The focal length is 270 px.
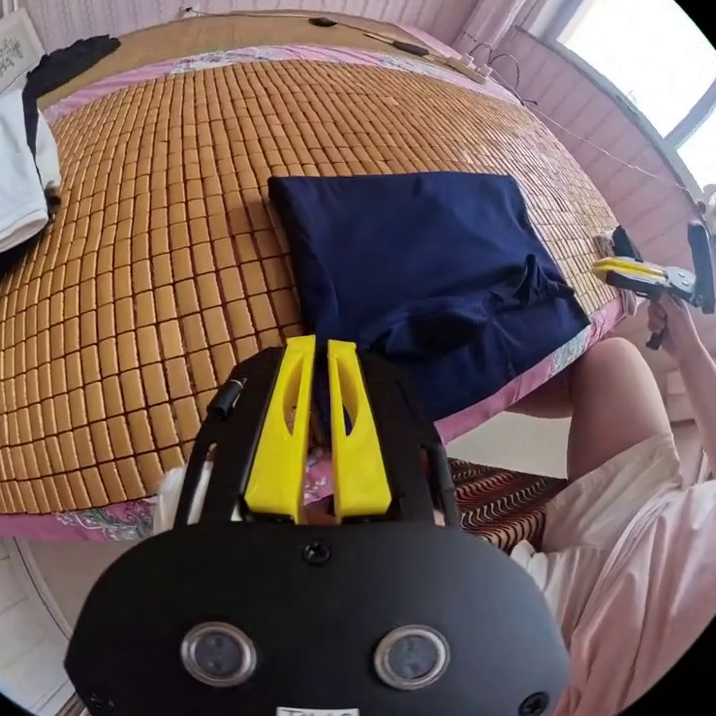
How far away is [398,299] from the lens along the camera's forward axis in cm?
28.8

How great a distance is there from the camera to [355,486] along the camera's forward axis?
6.7 cm

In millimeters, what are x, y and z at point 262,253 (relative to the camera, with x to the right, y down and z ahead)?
(-99, -109, 259)

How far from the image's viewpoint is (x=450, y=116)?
18.67 inches

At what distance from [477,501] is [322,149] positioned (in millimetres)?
583

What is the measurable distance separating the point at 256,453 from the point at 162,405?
0.19 metres

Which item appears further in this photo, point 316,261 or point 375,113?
point 375,113

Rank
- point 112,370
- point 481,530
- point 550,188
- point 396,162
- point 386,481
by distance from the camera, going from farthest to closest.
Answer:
1. point 550,188
2. point 396,162
3. point 481,530
4. point 112,370
5. point 386,481

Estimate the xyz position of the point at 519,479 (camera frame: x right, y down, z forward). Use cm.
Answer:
(29.4, 21.8, 42.3)

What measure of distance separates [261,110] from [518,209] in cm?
48.4

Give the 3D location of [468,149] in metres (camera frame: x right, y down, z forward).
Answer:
(0.241, -0.419, 0.439)

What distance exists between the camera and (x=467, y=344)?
29.8 cm

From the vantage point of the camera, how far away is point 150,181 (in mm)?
241

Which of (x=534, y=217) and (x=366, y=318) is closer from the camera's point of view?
(x=366, y=318)

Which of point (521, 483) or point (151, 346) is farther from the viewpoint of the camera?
point (521, 483)

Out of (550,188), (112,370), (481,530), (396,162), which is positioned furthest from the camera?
(550,188)

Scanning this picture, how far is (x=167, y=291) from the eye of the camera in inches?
8.73

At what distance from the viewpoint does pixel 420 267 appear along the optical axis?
30.8cm

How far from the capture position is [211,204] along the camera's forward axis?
257 mm

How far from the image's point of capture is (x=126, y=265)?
0.21 metres

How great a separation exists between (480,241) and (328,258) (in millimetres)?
226

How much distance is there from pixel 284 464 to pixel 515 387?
353 millimetres

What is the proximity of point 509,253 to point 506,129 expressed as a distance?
562 mm
